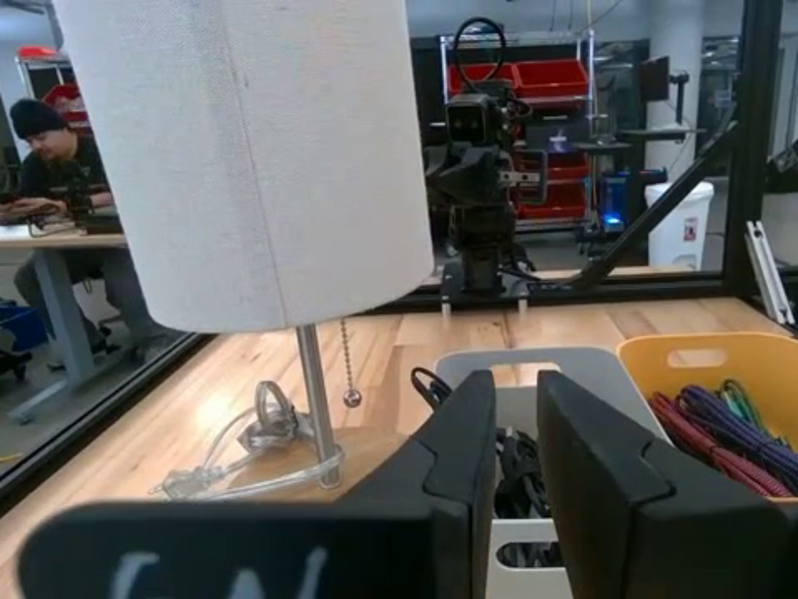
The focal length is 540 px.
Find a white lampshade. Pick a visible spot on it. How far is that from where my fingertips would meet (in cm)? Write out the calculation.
Where the fingertips would meet: at (519, 399), depth ≈ 11.0 cm
White lampshade: at (250, 94), depth ≈ 21.4 cm
Ahead = object depth - fingertip depth = 21.4 - 11.0 = 10.4 cm
Right of the fingertips ≈ -9.8 cm
Down from the fingertips ≈ -10.4 cm
Straight-line distance = √(ahead² + right² + down²) = √(10.4² + (-9.8)² + (-10.4)²) = 17.7 cm
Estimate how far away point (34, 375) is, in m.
2.875
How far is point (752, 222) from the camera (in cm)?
79.2
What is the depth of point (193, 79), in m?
0.213
